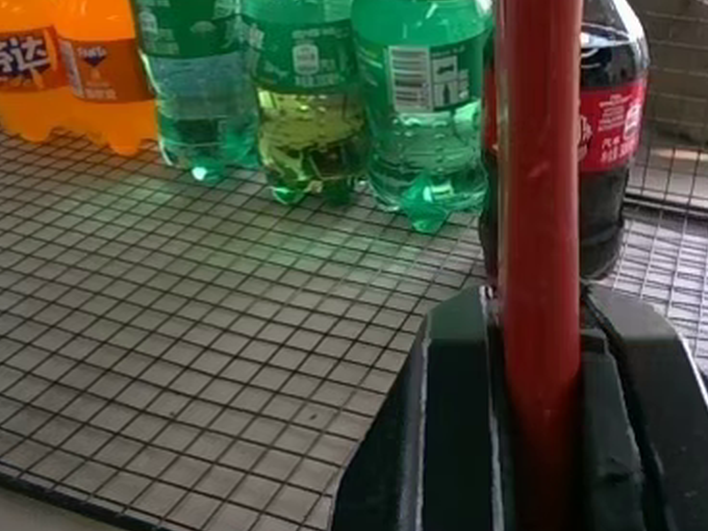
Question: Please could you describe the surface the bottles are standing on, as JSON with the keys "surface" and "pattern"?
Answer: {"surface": "wire mesh", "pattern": "grid"}

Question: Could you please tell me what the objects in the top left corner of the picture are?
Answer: Bottles of orange Fanta

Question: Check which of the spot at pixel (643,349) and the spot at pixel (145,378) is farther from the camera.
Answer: the spot at pixel (145,378)

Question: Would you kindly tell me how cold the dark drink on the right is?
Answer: Can't tell its temperature from the photo

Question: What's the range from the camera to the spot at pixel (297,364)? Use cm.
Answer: 29 centimeters

